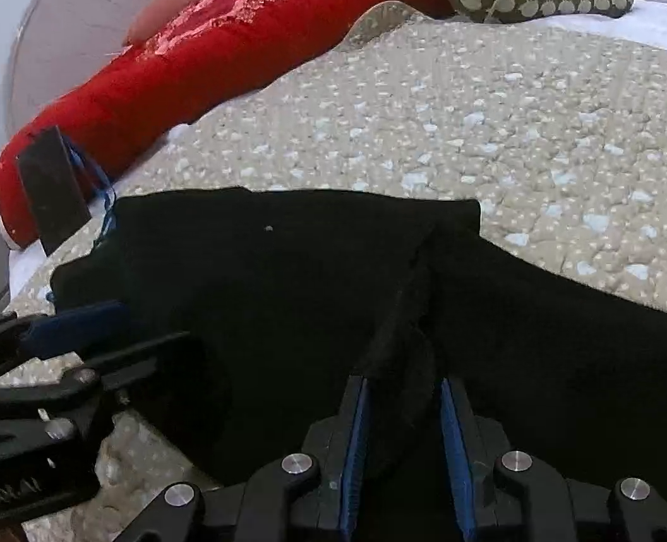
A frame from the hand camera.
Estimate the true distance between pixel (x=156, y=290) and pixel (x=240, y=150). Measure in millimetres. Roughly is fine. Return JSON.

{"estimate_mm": 185}

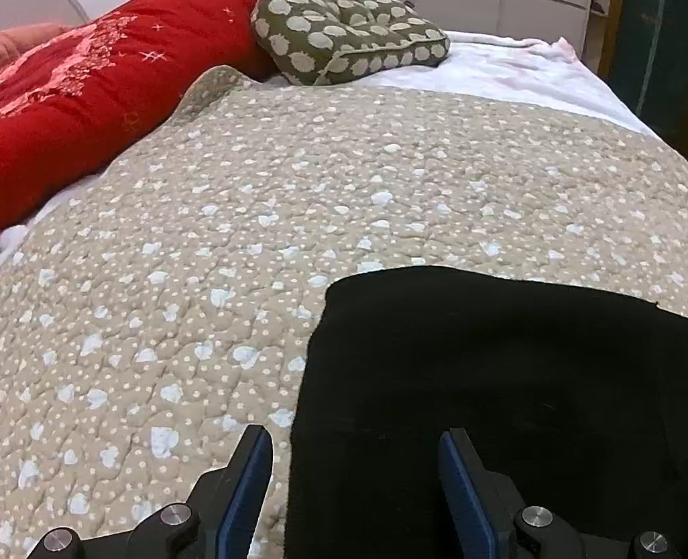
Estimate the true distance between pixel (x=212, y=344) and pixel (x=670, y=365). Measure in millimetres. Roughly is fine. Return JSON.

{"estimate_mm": 234}

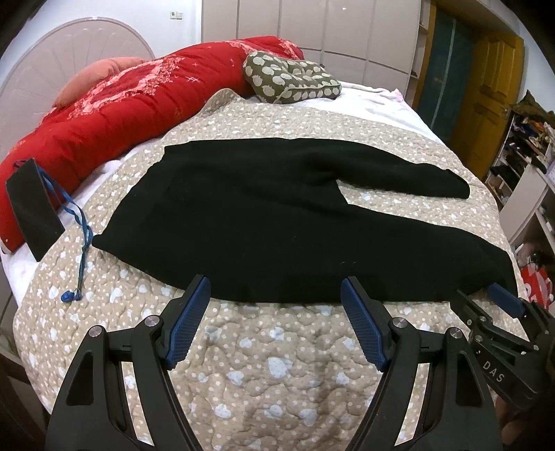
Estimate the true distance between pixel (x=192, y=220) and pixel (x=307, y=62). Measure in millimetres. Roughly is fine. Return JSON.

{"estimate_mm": 863}

